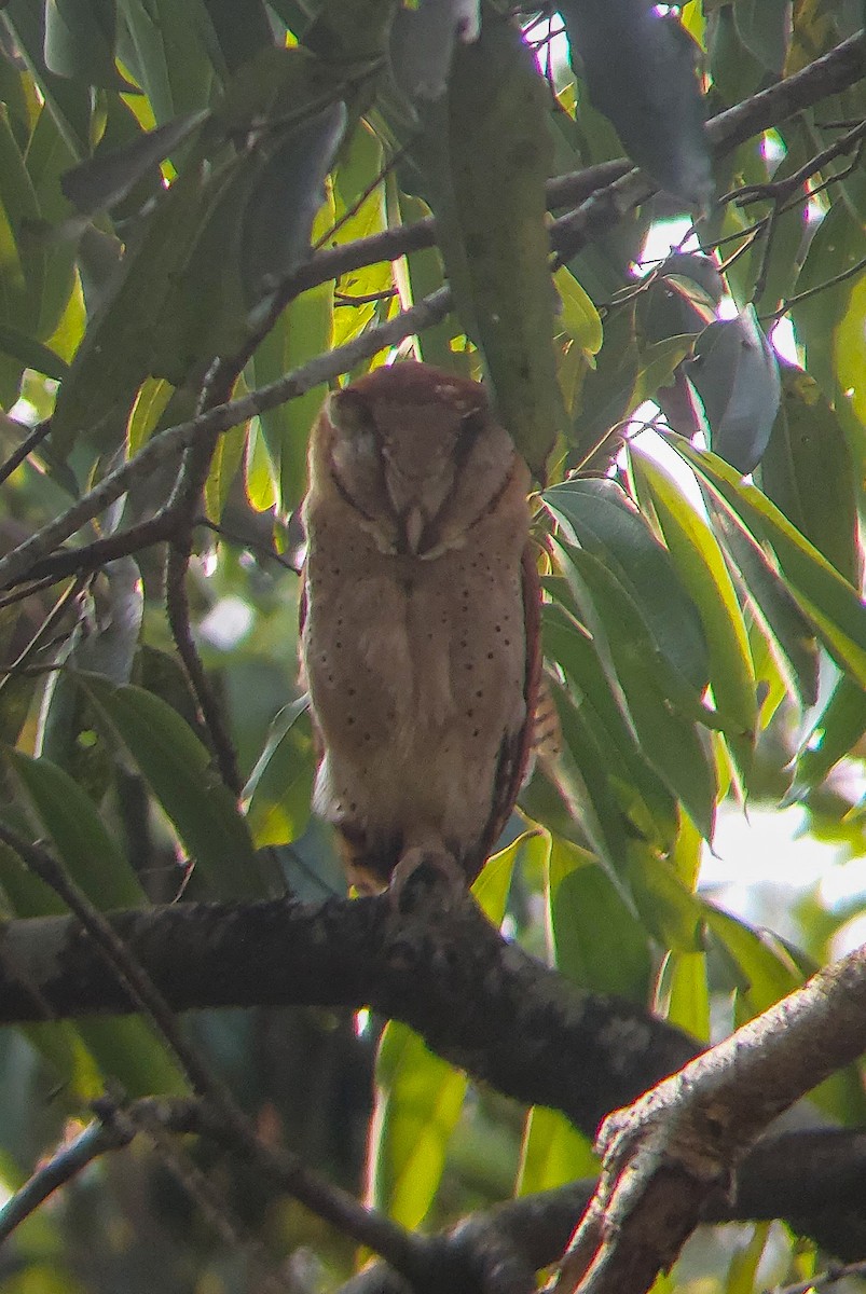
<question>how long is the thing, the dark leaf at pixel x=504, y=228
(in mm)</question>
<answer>169 mm.</answer>
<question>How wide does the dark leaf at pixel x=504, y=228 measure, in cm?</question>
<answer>3.7 cm.</answer>
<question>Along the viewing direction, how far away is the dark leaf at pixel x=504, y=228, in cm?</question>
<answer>81.6 cm.</answer>
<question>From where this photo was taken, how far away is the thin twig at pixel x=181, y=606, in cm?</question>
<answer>110.3 cm.</answer>
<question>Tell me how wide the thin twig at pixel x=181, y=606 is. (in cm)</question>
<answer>1.0 cm.</answer>
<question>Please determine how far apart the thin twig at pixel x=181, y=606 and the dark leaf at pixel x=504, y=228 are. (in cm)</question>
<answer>34.8 cm.</answer>
